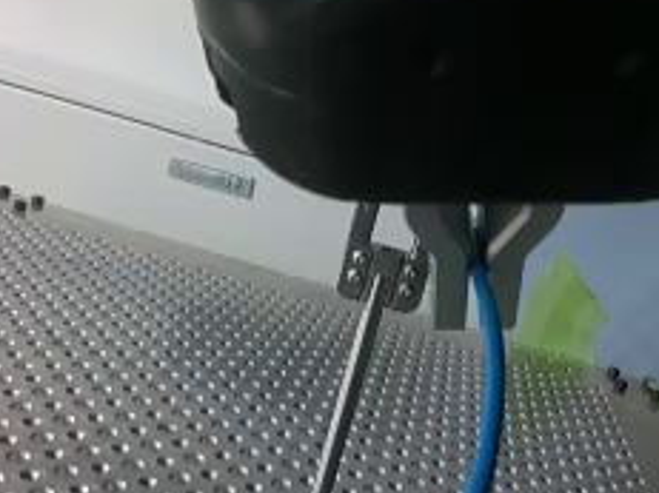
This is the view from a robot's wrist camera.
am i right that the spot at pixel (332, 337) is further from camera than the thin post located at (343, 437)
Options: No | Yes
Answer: Yes
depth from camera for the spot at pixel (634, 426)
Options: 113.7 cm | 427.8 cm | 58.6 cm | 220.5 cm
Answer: 58.6 cm
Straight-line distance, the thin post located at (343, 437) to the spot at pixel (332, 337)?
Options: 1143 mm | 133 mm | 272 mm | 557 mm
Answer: 272 mm
